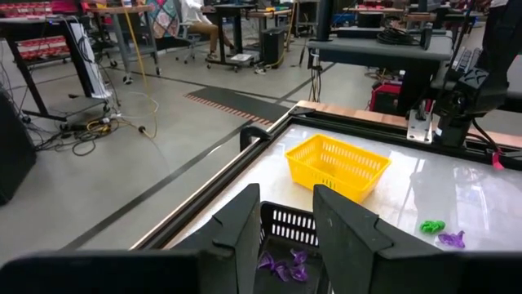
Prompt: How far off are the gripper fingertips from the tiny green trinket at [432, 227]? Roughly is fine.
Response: 0.37 m.

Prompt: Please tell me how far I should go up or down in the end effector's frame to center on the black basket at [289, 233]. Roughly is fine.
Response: Down: 0.18 m.

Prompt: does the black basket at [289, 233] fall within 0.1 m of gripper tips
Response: No.

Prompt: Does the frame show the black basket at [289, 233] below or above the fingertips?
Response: Below.

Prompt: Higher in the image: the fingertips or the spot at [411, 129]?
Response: The spot at [411, 129].

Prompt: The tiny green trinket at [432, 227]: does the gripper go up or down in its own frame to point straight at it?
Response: Down.

